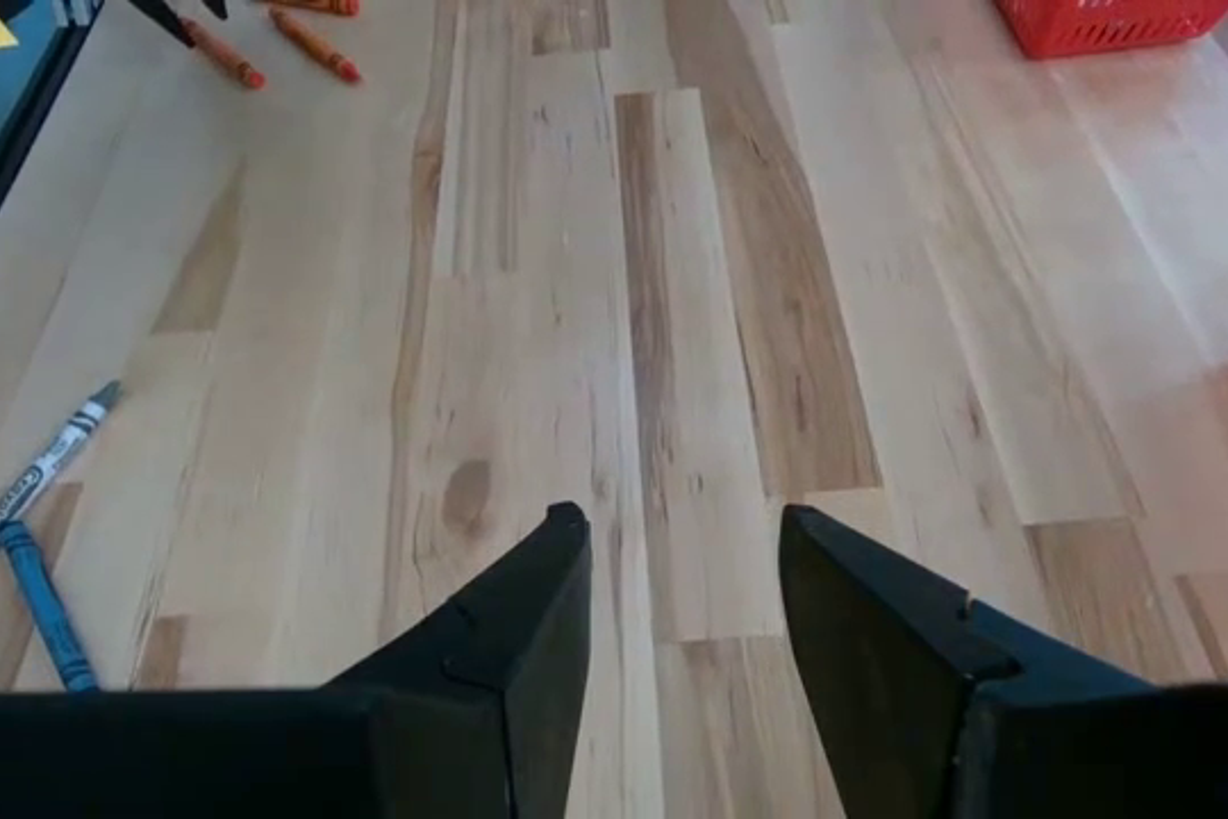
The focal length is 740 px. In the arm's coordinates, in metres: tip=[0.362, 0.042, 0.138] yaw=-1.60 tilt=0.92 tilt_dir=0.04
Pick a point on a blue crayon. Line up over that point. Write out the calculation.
Blue crayon: pixel (26, 556)
Going straight down, the gripper lands at: (699, 713)
Offset right in the image ≈ -0.246 m
Offset up in the image ≈ 0.053 m
Image right, in the arm's axes = (cos(yaw), sin(yaw)) = (cos(-1.60), sin(-1.60)) = (-0.029, -1.000)
Image up, in the arm's axes = (-sin(yaw), cos(yaw)) = (1.000, -0.029)
Move = offset right × image right + offset up × image up = -0.246 × (-0.029, -1.000) + 0.053 × (1.000, -0.029) = (0.060, 0.244) m
Target = tip + move = (0.362, 0.042) + (0.060, 0.244) = (0.422, 0.286) m
Length of the move = √(0.060² + 0.244²) = 0.251 m
Lined up to begin with (within 0.02 m)? 0.251 ≥ 0.02, so no
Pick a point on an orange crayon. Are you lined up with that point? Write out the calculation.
Orange crayon: pixel (303, 42)
Going straight down, the gripper lands at: (699, 713)
Offset right in the image ≈ -0.212 m
Offset up in the image ≈ 0.359 m
Image right, in the arm's axes = (cos(yaw), sin(yaw)) = (cos(-1.60), sin(-1.60)) = (-0.029, -1.000)
Image up, in the arm's axes = (-sin(yaw), cos(yaw)) = (1.000, -0.029)
Move = offset right × image right + offset up × image up = -0.212 × (-0.029, -1.000) + 0.359 × (1.000, -0.029) = (0.365, 0.202) m
Target = tip + move = (0.362, 0.042) + (0.365, 0.202) = (0.727, 0.244) m
Length of the move = √(0.365² + 0.202²) = 0.417 m
Lined up (within 0.02 m)? 0.417 ≥ 0.02, so no
